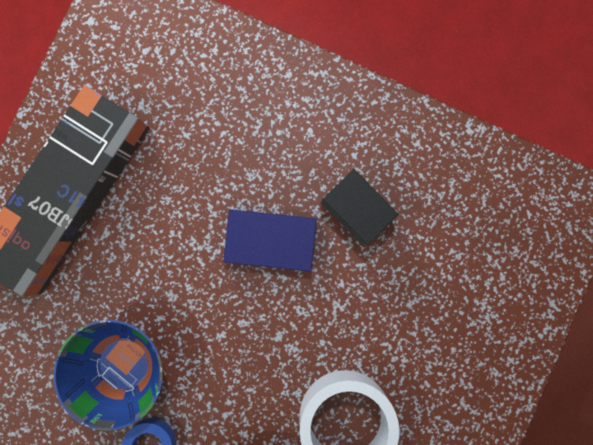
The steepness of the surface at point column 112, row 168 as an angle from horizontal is 90°.
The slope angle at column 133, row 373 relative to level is 0°.
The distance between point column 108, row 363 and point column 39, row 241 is 5.7 inches.
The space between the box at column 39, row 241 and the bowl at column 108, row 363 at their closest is 2.6 inches.
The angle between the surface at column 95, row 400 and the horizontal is 61°.
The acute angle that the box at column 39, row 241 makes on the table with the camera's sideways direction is 58°.
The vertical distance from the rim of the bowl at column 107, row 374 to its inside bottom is 1.9 inches.
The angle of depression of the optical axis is 87°.
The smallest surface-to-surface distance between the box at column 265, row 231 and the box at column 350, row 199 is 0.6 inches.
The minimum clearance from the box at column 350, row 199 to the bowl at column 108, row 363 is 8.5 inches.
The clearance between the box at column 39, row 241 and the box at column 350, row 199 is 8.0 inches.
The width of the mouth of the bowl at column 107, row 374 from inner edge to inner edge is 4.0 inches.
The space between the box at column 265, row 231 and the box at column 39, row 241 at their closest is 4.9 inches.
